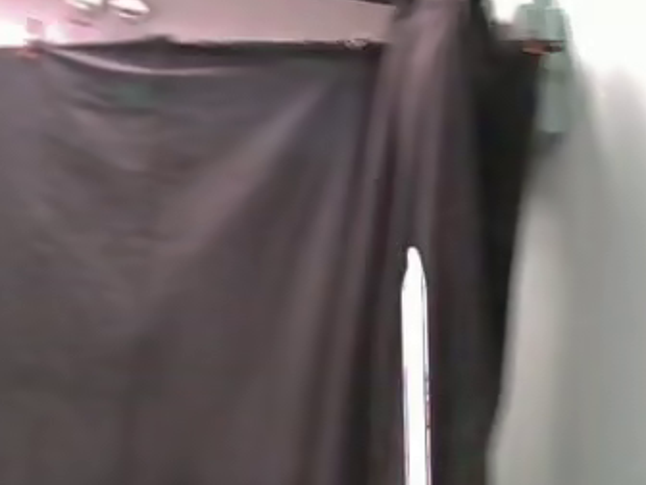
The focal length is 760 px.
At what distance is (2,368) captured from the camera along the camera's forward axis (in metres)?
1.418

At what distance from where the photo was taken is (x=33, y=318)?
4.698 ft

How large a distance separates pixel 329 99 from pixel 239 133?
0.183 metres

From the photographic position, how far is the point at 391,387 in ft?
3.638

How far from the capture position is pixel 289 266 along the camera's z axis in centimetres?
138.1

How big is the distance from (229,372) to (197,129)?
468 millimetres

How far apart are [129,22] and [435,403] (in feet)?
7.629

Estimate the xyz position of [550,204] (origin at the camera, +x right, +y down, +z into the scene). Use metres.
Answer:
(0.434, -0.071, 1.422)

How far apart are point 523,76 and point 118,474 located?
1.008 metres

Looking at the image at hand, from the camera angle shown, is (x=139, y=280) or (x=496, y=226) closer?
(x=496, y=226)

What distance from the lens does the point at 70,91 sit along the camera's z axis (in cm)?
153.9

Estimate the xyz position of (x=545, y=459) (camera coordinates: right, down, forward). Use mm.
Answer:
(398, 388, 1316)

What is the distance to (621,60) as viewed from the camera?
1230mm

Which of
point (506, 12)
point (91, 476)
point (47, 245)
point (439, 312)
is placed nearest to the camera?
point (439, 312)

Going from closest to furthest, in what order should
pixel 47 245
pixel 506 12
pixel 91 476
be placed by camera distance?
pixel 91 476 < pixel 47 245 < pixel 506 12

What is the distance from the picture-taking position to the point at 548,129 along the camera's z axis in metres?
1.426

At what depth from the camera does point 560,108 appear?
1.417 metres

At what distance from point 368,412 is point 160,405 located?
1.308ft

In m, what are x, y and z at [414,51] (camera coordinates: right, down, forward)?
(0.153, -0.318, 1.272)

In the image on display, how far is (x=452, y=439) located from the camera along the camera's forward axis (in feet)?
3.321

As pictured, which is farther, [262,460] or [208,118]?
[208,118]

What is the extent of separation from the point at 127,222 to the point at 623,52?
3.042 feet

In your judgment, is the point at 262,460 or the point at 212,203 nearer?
the point at 262,460
